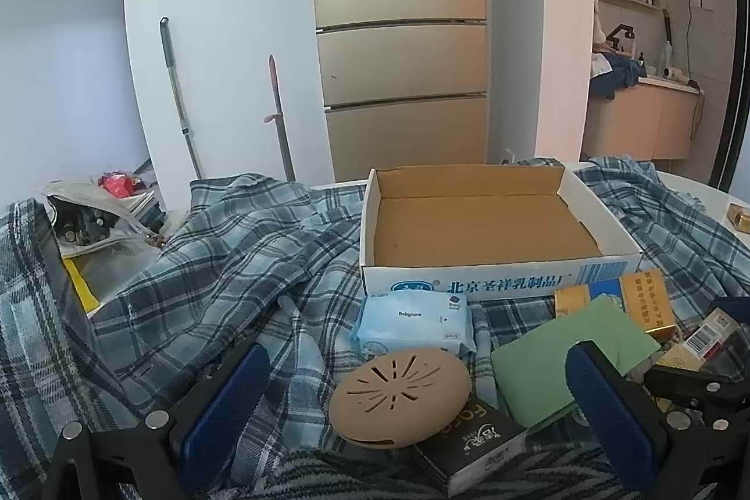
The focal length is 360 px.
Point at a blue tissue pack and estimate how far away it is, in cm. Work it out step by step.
Pixel: (394, 320)
Opposite edges: (356, 322), (471, 322)
Size in pixels = 471 − 356 = 115 px
Physical size ≈ 7.9 cm
Distance = focal length × physical size / size in pixels = 360 × 7.9 / 115 = 24.7 cm
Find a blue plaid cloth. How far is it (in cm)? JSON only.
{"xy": [261, 260], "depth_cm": 30.1}
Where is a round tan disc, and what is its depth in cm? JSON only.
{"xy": [397, 399], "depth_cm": 17.1}
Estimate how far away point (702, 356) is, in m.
0.15
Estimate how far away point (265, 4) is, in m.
1.16
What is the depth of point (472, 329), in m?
0.24
